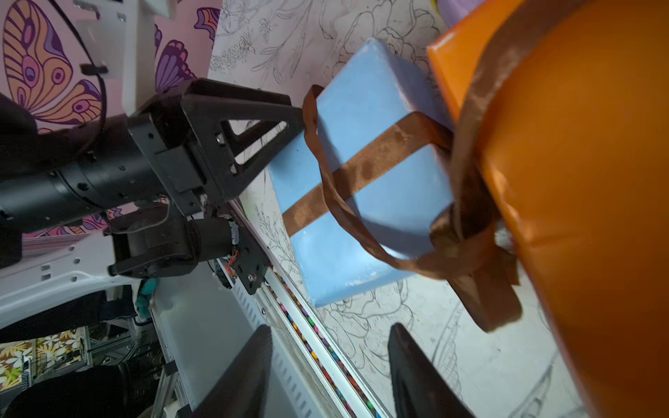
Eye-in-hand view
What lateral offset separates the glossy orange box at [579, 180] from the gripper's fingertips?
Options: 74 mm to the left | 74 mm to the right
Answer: 74 mm to the right
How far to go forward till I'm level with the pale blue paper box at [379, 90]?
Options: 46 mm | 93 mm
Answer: 93 mm
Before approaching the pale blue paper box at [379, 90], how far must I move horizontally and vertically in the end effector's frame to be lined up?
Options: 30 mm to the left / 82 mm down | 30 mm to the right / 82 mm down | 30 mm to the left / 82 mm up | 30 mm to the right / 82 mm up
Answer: 30 mm to the right / 82 mm up
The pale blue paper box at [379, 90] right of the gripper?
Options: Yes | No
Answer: Yes
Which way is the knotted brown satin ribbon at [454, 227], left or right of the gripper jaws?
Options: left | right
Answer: right
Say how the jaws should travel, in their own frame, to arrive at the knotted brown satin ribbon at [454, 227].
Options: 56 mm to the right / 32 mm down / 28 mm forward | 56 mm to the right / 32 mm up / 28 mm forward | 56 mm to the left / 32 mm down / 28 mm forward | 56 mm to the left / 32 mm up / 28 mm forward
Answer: 56 mm to the right / 32 mm up / 28 mm forward
